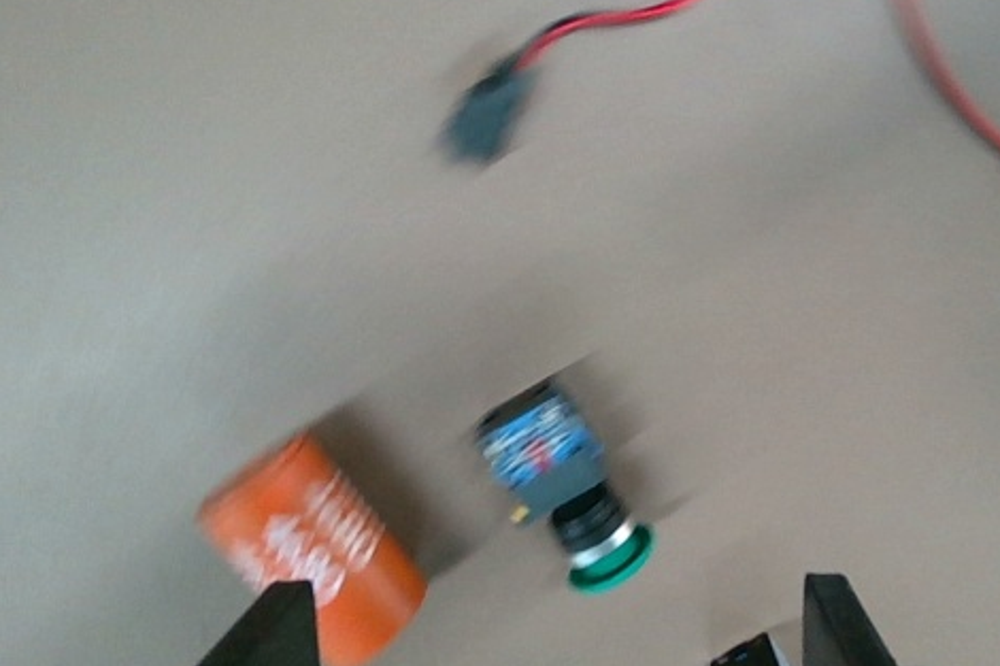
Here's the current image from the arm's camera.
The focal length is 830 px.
Query: With y measured upward from the image's bottom edge, which of the black connector seen at 479,124 or the orange cylinder seen at 286,520 comes first when sorting by y descending? Answer in JSON.
Result: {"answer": "the black connector"}
Query: To push the black connector seen at 479,124 toward the orange cylinder seen at 286,520, which side of the black connector seen at 479,124 does my hand go on, left or right, from the camera's view? Answer in JSON.
Result: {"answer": "right"}
Query: If you cut the photo in half but wanted to keep the orange cylinder seen at 286,520, which half would you throw away, left or right? Answer in JSON.
Result: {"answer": "right"}
